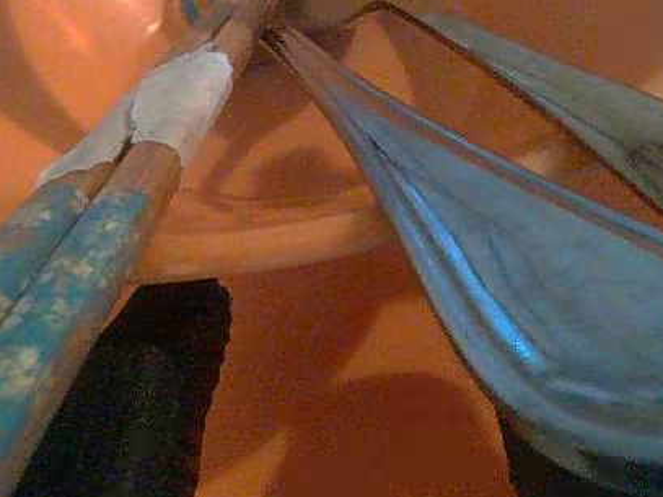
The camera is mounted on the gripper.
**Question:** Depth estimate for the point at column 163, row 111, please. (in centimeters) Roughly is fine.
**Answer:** Its depth is about 8 centimeters.

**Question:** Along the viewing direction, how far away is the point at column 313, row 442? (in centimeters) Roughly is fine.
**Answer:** 11 centimeters, roughly.

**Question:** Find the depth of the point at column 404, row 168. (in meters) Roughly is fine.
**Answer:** It's 0.07 meters away.

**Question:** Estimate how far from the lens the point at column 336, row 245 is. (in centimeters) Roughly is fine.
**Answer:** Roughly 7 centimeters.

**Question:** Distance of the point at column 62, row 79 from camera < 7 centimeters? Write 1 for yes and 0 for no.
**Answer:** 0

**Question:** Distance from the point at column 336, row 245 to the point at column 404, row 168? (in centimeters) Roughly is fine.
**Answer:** Around 1 centimeter, point to point.

